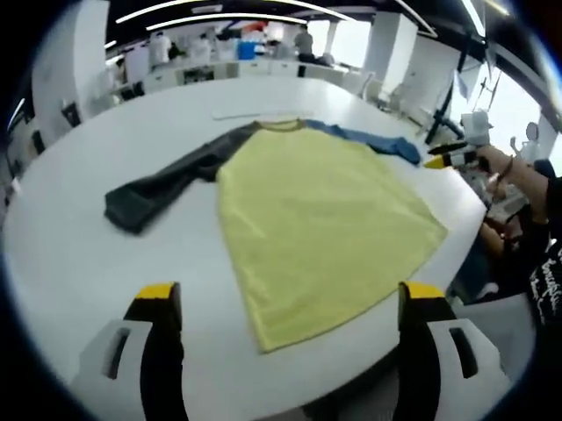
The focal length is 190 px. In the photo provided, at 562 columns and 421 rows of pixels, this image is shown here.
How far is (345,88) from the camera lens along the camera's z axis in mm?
2134

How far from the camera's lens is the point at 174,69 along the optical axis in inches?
52.18

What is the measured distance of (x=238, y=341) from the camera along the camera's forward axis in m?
0.140

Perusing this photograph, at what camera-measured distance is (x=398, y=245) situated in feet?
0.770

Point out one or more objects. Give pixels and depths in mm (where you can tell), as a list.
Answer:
- garment [316,219]: 247 mm
- table [79,263]

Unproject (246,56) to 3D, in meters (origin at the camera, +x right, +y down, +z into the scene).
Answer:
(-0.508, -1.826, 1.690)

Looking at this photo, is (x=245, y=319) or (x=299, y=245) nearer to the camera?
(x=245, y=319)

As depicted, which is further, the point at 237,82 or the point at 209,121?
the point at 237,82

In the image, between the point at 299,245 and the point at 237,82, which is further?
the point at 237,82

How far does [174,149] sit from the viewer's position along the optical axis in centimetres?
32.6

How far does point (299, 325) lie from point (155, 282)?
0.545ft

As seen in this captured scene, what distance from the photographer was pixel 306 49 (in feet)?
10.899

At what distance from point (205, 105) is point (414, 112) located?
15.513 feet

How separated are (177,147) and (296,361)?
41.5 centimetres

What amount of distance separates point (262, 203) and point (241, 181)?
5.4 centimetres

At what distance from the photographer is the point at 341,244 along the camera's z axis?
0.743 feet

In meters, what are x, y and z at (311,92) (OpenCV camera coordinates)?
(0.104, -0.505, 0.716)

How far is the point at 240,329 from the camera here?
0.149m
